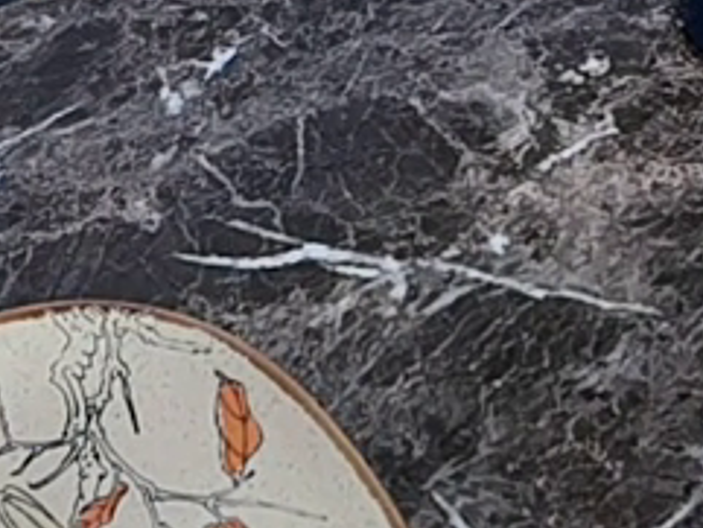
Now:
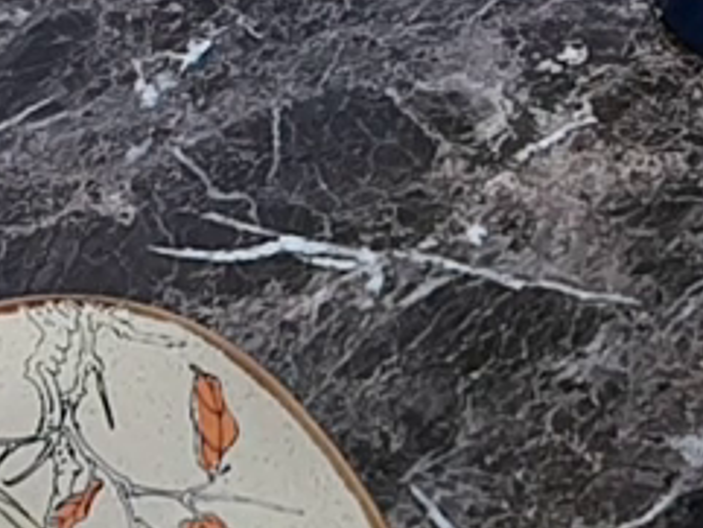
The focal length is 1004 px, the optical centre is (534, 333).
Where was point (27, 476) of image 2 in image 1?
[52, 480]
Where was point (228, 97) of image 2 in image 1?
[253, 106]
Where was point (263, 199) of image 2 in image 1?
[288, 207]
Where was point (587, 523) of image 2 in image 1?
out of view
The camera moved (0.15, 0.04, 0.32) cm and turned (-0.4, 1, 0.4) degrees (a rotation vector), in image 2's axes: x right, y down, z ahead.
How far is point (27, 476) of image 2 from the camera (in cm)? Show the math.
In image 1: (52, 480)
Lens distortion: too large to triangulate
Depth ~ 26.9 cm
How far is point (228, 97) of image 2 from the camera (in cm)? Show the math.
In image 1: (253, 106)
Lens distortion: too large to triangulate
Depth ~ 37.2 cm
